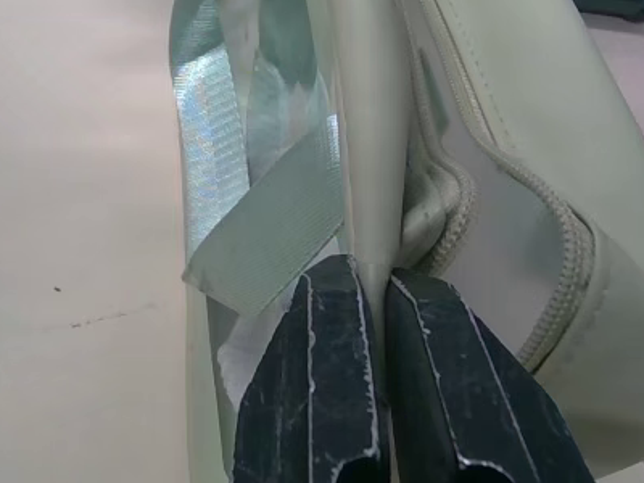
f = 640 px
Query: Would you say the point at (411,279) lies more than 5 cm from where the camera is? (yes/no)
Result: yes
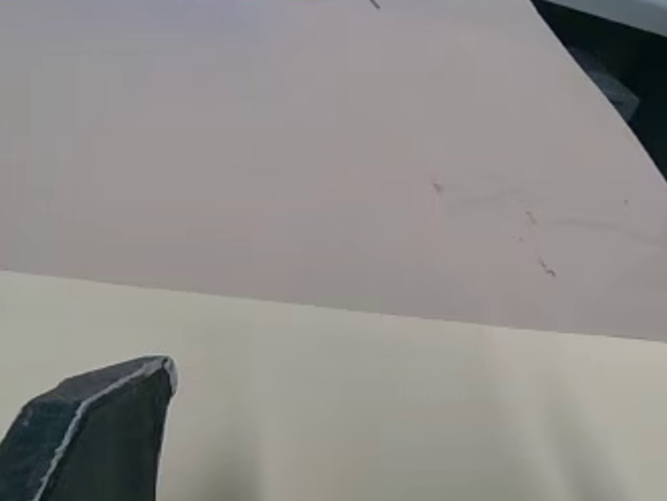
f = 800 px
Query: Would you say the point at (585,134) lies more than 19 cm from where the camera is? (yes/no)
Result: yes
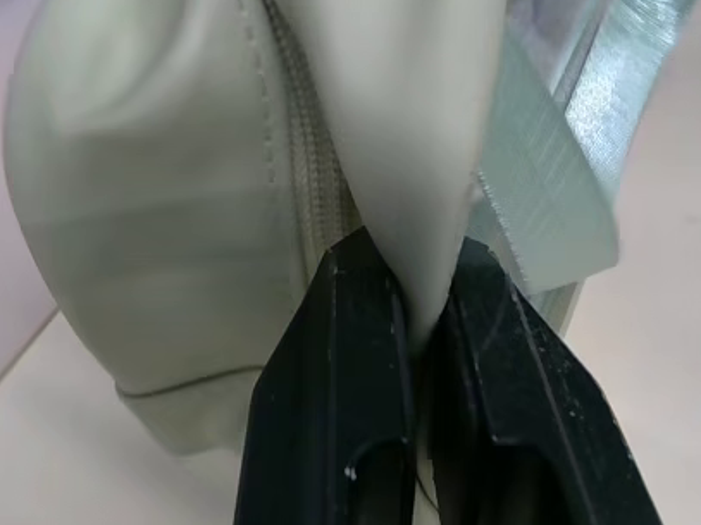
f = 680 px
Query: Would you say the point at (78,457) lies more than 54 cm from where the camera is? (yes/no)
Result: no
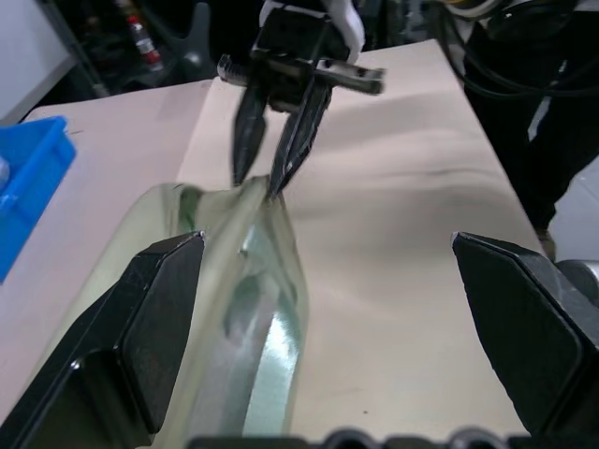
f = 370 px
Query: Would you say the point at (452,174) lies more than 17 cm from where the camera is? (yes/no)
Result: yes
